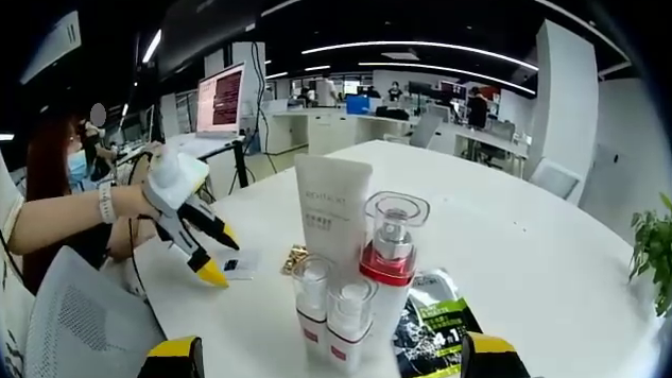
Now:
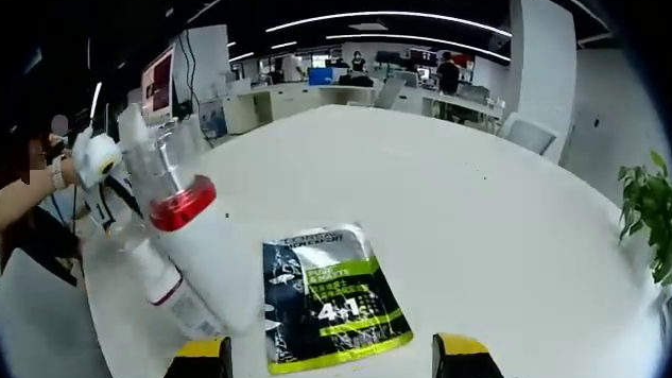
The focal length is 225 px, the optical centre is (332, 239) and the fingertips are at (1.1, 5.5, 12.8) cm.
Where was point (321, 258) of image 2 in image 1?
[425, 298]
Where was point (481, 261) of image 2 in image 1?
[527, 301]
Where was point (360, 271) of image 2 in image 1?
[454, 308]
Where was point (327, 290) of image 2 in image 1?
[436, 323]
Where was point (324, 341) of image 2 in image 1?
[440, 361]
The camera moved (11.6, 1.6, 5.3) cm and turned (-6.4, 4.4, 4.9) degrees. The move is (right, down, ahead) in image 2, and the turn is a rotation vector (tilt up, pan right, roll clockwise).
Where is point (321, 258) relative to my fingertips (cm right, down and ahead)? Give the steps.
Match in image 1: (425, 298)
Lens distortion: too large to triangulate
Estimated depth ≈ 23.0 cm
Right of the camera = (x − centre x) × depth ÷ focal length = (321 − 332) × 23.0 ÷ 225 = -1.1 cm
Down from the camera = (y − centre y) × depth ÷ focal length = (258 − 239) × 23.0 ÷ 225 = 1.9 cm
From the fingertips = (right, down, depth) − fingertips = (-1.1, 1.9, 23.0) − (1.1, 5.5, 12.8) = (-2.2, -3.6, 10.2) cm
Would the fingertips close on that exact spot? no
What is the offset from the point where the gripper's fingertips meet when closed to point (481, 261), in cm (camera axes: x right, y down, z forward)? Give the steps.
Match in image 1: (527, 301)
Lens distortion: too large to triangulate
Estimated depth ≈ 21.8 cm
Right of the camera ≈ 17.2 cm
Down from the camera ≈ 2.5 cm
From the fingertips = (right, down, depth) − fingertips = (17.2, 2.5, 21.8) − (1.1, 5.5, 12.8) = (16.1, -3.0, 9.0) cm
Would the fingertips close on that exact spot? no
